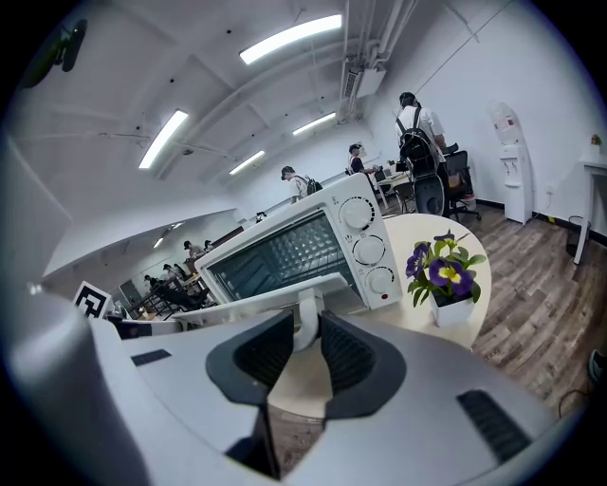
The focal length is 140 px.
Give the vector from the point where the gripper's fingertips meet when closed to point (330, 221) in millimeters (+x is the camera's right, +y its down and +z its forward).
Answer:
(43, -83, 117)

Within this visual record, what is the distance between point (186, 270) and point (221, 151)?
3.636 meters

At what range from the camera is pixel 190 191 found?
3.281 meters

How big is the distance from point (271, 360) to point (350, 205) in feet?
0.654

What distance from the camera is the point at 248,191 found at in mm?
4853

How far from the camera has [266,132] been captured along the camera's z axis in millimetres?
3438

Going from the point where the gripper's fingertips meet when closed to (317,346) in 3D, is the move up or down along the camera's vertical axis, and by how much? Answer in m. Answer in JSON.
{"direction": "down", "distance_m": 0.167}

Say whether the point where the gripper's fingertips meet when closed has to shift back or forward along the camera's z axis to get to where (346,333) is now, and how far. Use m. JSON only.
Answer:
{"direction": "back", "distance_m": 0.033}

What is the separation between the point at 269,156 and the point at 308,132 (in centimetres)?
154.8

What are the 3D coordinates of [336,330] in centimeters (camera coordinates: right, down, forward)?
(1.9, 5.8, 8.3)

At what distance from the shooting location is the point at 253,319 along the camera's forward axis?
0.085 m

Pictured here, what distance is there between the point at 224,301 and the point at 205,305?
2882mm

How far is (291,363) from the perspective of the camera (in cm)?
24.1

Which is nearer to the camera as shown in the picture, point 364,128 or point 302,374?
point 302,374

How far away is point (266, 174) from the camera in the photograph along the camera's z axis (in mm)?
4637

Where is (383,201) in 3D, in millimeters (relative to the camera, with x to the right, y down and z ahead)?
(2118, -1088, 3650)

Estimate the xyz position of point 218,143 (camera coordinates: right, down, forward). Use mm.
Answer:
(-2261, -2464, 2886)

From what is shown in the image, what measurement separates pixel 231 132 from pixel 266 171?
6.192 ft

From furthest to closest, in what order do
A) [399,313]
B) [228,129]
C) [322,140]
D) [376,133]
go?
1. [322,140]
2. [376,133]
3. [228,129]
4. [399,313]

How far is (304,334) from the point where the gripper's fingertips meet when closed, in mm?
22

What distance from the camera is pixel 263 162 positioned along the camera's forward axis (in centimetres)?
453.2

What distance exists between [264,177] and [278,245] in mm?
4920

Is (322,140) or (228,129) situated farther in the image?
(322,140)

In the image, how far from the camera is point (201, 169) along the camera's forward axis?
3.324 metres

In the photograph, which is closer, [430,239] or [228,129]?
[430,239]

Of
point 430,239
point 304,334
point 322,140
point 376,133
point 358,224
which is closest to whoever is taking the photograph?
point 304,334

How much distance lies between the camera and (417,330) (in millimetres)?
189
